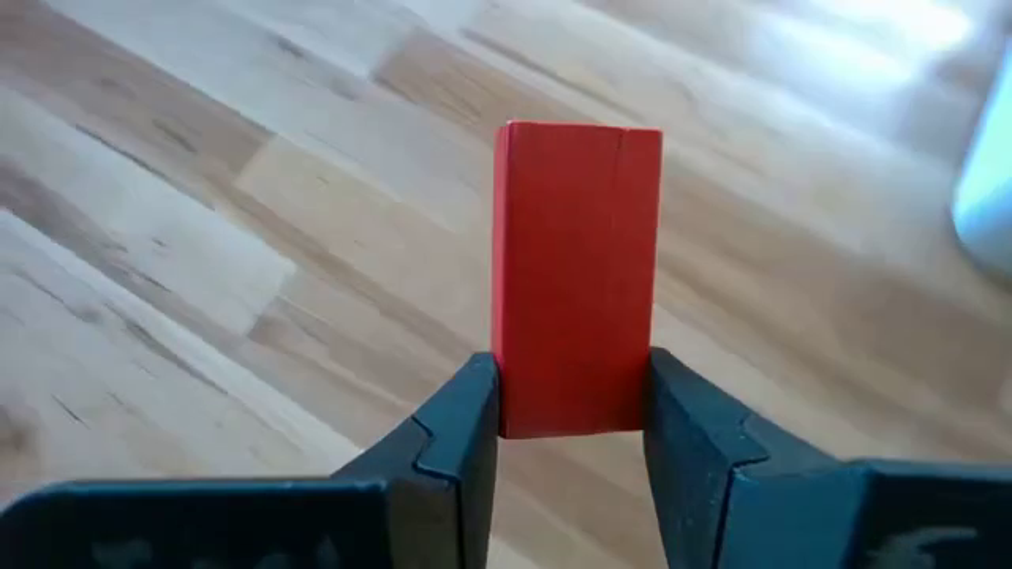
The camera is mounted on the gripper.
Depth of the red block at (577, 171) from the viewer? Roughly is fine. roughly 4 inches
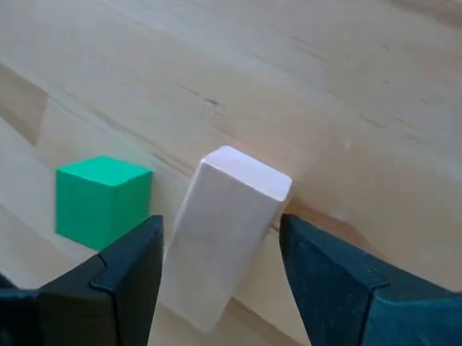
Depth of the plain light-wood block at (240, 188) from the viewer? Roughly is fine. roughly 4 inches
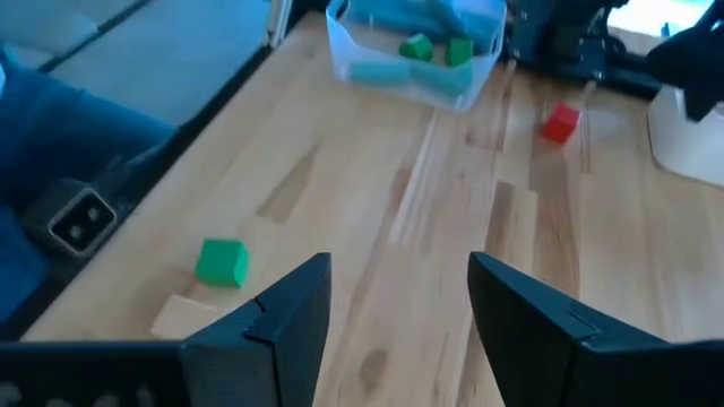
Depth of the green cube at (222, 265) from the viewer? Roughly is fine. roughly 11 inches
